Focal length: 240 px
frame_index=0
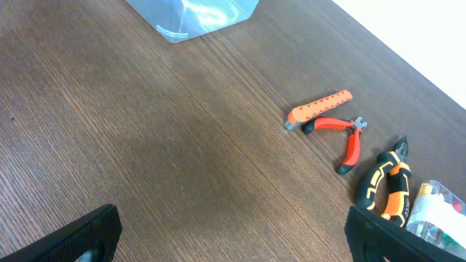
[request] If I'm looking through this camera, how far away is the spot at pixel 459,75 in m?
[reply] 0.467 m
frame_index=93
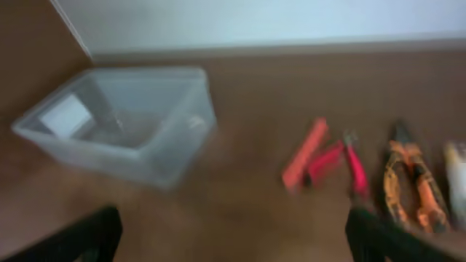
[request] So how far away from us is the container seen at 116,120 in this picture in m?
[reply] 0.544 m
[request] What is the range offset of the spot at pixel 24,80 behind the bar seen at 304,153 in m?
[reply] 0.496 m
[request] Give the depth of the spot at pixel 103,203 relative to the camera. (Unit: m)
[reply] 0.370 m
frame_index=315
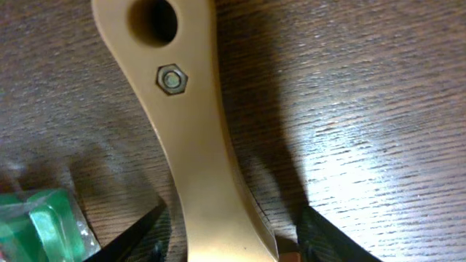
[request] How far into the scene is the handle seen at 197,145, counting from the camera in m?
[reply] 0.062 m
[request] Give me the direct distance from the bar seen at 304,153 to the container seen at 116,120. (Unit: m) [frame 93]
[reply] 0.430 m
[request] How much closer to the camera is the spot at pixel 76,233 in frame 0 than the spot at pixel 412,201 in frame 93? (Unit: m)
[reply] 0.191 m
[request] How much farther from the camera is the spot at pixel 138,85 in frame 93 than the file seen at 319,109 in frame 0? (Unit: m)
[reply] 0.205 m
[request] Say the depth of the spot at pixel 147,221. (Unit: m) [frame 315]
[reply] 0.076 m
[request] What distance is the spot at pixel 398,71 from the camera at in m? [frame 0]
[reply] 0.468 m
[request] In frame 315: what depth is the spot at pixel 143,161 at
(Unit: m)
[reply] 0.085 m
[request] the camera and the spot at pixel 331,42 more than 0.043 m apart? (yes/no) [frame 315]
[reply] yes
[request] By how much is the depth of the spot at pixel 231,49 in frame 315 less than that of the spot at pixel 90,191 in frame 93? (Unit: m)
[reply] 0.328 m
